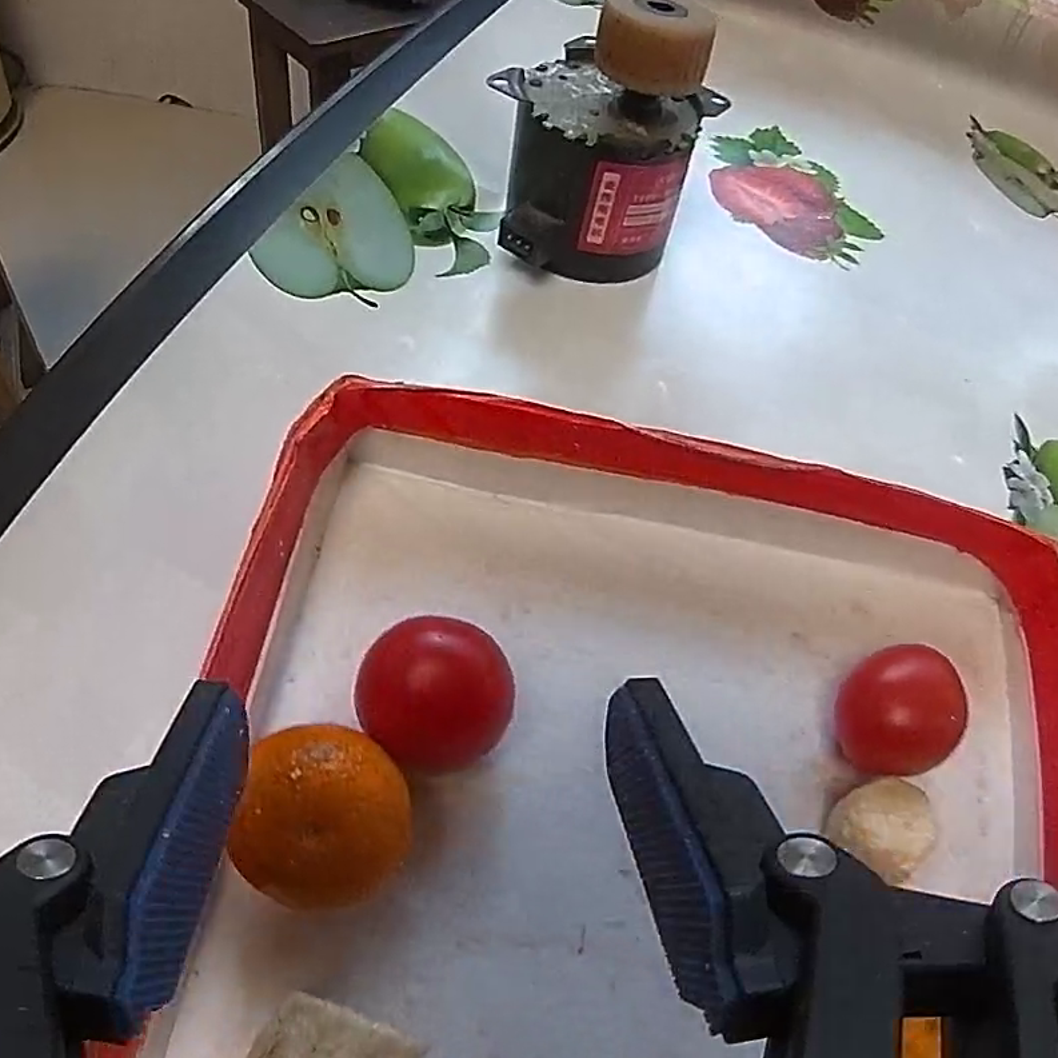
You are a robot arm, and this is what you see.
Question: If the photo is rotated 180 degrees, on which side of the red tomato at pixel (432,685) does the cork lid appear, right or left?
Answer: left

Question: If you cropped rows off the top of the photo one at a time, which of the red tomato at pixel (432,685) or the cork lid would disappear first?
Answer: the cork lid

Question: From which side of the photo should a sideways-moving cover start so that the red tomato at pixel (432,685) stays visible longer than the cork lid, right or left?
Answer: right

